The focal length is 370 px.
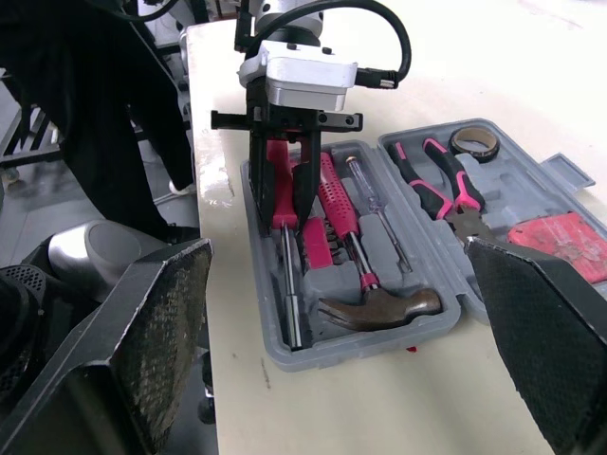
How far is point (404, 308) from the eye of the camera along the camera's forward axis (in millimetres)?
222

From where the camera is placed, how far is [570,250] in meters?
0.242

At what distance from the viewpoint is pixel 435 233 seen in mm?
262

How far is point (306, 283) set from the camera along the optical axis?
242mm

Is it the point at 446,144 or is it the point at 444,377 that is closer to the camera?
the point at 444,377

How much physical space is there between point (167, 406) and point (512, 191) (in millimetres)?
309

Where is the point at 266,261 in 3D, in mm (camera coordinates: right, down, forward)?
(-26, 25, 259)

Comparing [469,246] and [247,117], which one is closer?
[469,246]

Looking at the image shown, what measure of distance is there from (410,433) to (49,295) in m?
0.291

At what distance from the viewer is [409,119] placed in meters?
0.403

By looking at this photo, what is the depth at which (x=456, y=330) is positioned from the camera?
0.744 ft

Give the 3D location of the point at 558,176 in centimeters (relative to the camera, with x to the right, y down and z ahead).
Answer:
(21.1, -4.0, 30.3)

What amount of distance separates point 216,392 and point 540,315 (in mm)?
188

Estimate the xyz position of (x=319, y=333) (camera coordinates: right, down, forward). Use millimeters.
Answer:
(10, 66, 225)

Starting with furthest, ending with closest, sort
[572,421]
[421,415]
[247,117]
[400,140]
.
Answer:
[400,140]
[247,117]
[421,415]
[572,421]

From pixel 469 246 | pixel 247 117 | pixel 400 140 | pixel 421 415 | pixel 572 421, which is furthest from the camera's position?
pixel 400 140

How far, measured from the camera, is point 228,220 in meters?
0.311

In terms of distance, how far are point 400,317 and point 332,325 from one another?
0.041 meters

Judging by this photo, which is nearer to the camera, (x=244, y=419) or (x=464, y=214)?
(x=244, y=419)

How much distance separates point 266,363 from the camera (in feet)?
0.728

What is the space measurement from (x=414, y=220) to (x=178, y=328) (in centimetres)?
22.7

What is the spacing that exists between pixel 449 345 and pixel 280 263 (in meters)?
0.120

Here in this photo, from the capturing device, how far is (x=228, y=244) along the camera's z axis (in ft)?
0.957
